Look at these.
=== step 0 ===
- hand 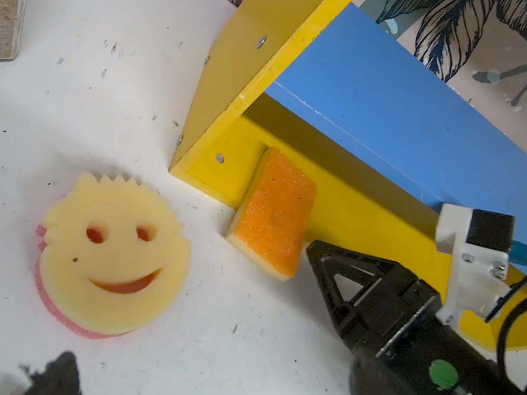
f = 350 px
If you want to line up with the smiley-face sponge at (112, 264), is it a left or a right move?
left
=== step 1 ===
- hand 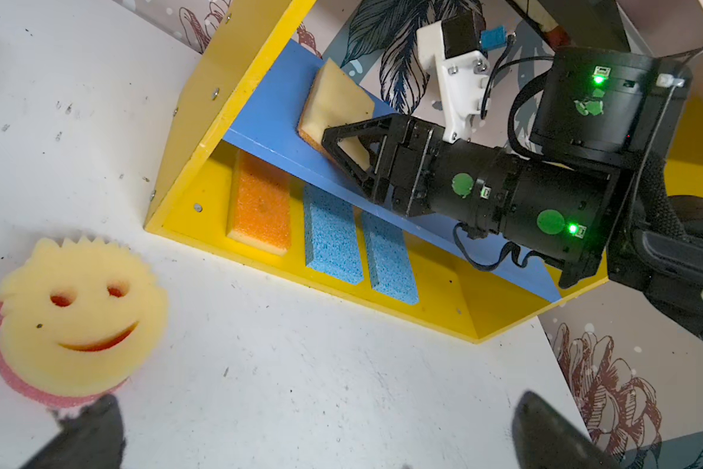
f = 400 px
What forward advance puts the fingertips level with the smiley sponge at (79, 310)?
144 mm
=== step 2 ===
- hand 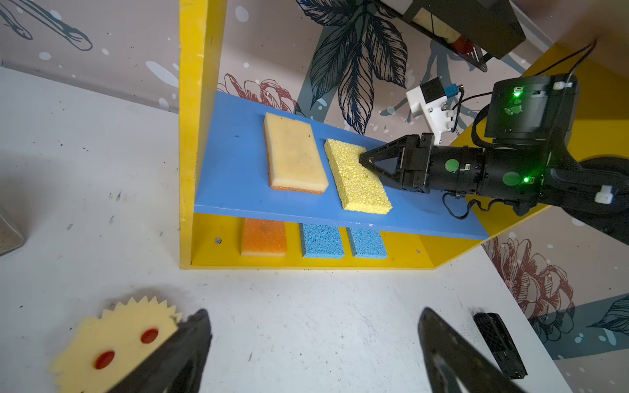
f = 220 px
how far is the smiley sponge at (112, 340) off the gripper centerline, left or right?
left by 191 mm
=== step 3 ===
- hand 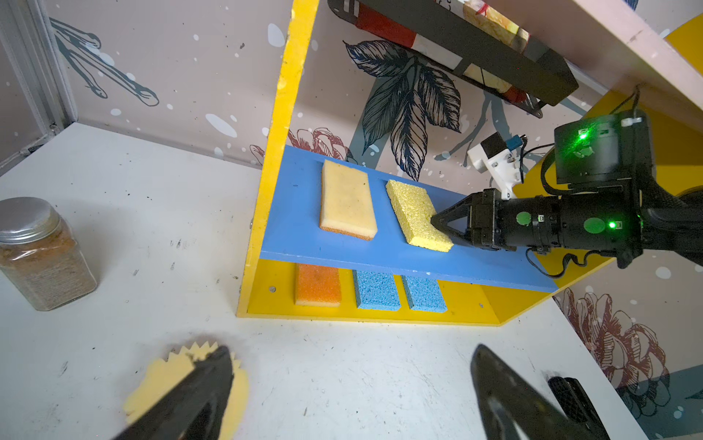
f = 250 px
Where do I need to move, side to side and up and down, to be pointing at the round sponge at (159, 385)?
left by 181 mm and down by 156 mm
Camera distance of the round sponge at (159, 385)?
237 mm
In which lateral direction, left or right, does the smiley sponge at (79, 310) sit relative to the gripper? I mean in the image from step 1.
left
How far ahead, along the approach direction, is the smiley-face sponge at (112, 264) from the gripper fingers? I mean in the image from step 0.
123 mm
